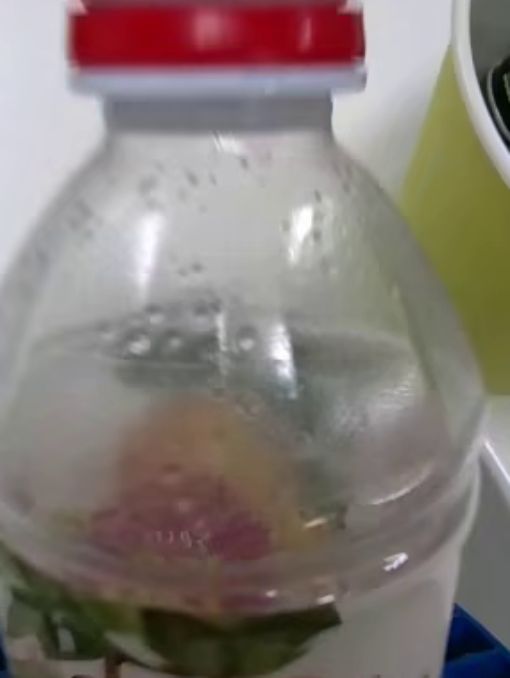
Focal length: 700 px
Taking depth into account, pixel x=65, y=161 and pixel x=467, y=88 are 289 mm apart.
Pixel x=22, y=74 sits 473 mm from the camera.
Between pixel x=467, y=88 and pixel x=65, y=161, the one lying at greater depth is pixel x=65, y=161.
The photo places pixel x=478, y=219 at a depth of 281 mm.
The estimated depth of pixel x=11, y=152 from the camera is 458 mm.
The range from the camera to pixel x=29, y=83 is 472 mm.
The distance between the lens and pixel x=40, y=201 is 448 mm.
